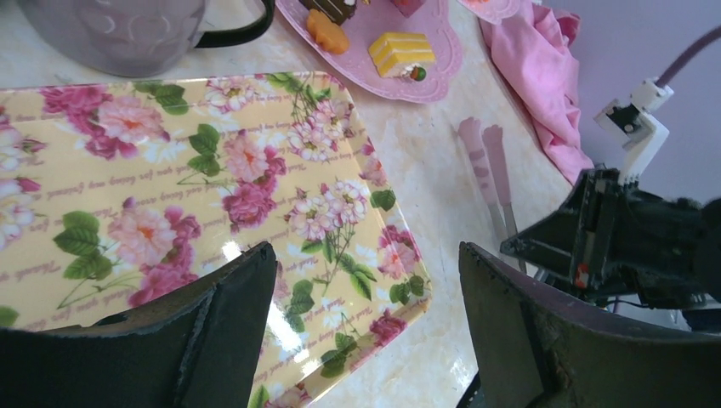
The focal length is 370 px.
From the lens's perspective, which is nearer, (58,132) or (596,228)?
(58,132)

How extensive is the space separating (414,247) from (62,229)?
230mm

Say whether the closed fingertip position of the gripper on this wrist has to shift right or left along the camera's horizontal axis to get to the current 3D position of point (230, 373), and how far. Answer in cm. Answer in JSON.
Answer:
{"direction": "left", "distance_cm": 3.7}

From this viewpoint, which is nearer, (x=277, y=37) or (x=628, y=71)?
(x=277, y=37)

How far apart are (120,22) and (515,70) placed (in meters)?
0.477

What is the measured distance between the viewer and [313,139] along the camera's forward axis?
29.1 centimetres

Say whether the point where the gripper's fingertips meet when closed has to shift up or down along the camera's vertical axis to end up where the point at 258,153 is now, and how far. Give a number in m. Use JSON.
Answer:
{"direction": "up", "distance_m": 0.055}

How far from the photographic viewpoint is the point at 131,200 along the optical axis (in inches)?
7.90

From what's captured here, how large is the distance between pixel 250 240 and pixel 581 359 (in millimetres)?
205

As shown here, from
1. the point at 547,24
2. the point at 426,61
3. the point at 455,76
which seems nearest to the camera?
the point at 426,61

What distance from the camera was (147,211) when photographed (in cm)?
20.4

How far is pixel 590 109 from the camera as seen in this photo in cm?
65.9

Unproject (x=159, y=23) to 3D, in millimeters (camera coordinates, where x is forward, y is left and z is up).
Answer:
(183, 105, 91)

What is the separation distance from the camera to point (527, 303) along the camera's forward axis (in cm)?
8.6

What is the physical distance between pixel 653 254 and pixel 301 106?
11.54 inches

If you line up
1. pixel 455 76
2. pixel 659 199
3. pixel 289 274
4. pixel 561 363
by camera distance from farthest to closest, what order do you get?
pixel 455 76, pixel 659 199, pixel 289 274, pixel 561 363

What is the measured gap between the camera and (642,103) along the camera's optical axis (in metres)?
0.271

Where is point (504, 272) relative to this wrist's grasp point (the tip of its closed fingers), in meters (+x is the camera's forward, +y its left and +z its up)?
(-0.041, -0.041, -0.001)

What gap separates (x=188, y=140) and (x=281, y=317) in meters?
0.126

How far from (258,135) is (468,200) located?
9.42 inches

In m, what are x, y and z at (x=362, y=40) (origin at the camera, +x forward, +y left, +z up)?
(0.363, 0.004, 0.162)

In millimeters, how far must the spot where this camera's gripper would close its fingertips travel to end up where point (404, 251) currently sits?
164

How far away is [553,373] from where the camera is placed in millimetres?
73

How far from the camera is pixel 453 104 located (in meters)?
0.438

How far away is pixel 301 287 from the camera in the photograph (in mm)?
247

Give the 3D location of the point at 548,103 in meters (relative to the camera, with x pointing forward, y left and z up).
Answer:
(0.523, -0.262, 0.144)

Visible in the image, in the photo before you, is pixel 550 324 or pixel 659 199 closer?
pixel 550 324
